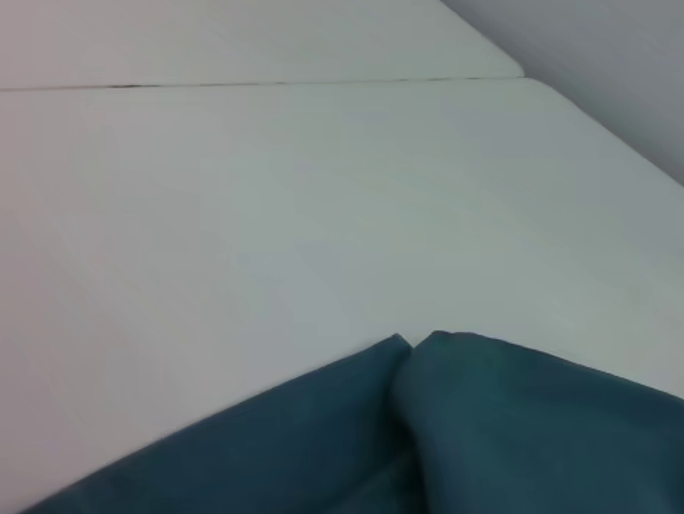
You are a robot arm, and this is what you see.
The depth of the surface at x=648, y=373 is 46.0 cm.
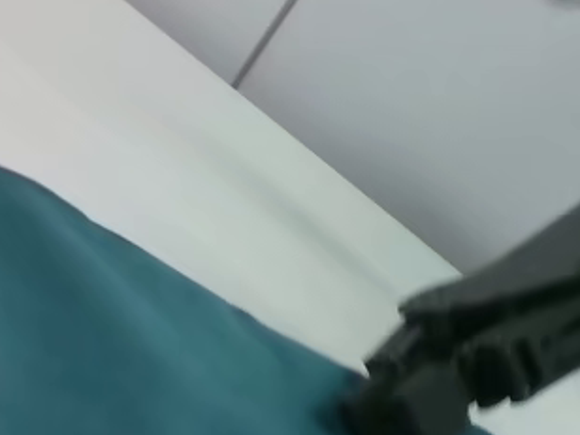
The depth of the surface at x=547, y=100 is 72.8 cm.
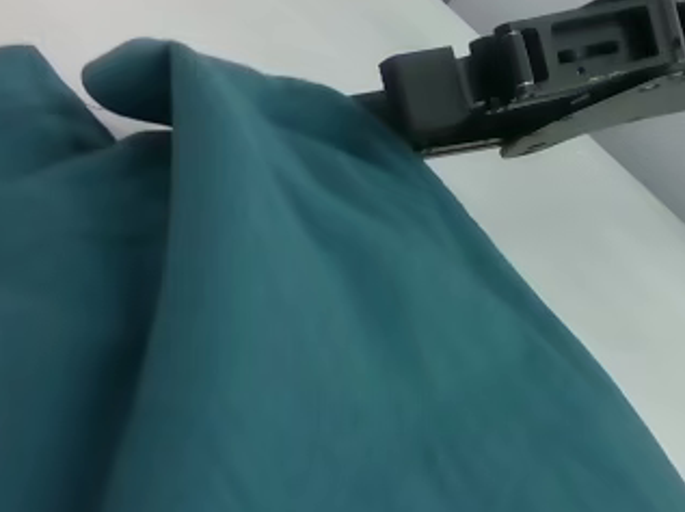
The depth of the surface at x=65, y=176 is 34.4 cm.
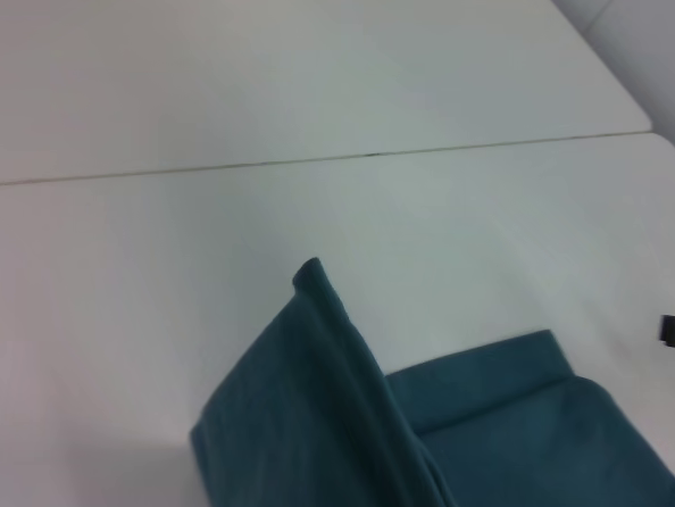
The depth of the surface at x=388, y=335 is 50.4 cm.
